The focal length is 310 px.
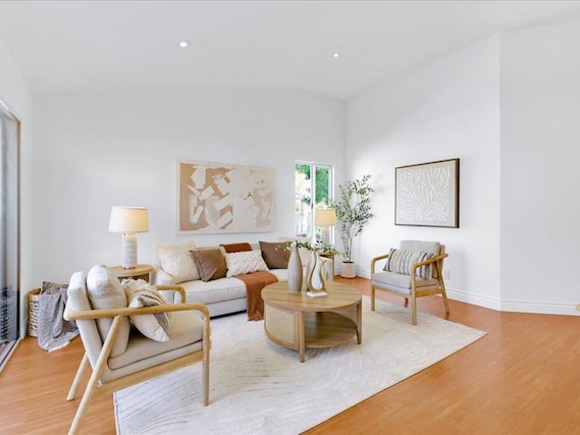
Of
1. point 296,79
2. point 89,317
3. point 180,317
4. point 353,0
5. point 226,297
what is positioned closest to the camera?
point 89,317

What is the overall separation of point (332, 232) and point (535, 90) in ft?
11.8

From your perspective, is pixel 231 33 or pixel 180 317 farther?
pixel 231 33

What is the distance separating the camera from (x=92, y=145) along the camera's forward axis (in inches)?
143

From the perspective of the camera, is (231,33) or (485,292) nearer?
(231,33)

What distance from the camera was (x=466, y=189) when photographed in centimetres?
428

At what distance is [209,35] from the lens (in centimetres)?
301

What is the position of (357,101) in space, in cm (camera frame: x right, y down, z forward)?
(126, -220, 591)

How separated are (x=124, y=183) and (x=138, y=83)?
4.11 ft

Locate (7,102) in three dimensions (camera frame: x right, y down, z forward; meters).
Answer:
(-2.38, -0.97, 2.51)

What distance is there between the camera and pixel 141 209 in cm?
339

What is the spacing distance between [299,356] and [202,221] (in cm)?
249

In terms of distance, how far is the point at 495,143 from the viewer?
157 inches

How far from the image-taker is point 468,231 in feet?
14.0

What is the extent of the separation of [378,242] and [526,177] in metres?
2.30

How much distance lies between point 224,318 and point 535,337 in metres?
3.17

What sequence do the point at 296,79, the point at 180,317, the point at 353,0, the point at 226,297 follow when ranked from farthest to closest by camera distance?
the point at 296,79, the point at 226,297, the point at 353,0, the point at 180,317

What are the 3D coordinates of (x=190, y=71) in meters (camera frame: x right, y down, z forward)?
(-1.23, -1.79, 3.76)

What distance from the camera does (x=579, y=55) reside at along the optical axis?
3.67 metres

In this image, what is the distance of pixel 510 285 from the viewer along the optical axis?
392 centimetres

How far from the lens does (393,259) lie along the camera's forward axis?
13.1 ft

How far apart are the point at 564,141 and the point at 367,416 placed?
152 inches

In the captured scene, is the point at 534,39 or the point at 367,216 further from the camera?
the point at 367,216
